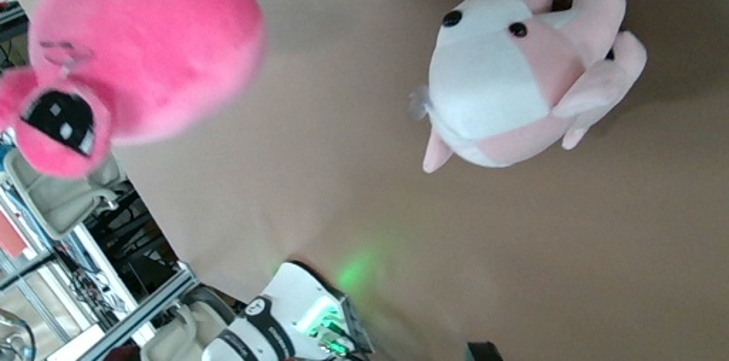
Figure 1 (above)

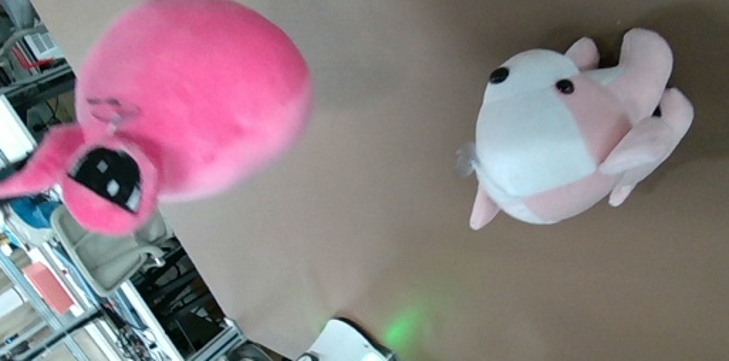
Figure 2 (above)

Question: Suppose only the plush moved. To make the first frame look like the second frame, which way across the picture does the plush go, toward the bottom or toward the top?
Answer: toward the bottom

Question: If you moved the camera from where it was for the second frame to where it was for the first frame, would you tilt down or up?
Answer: down

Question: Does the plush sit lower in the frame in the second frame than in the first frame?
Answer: yes

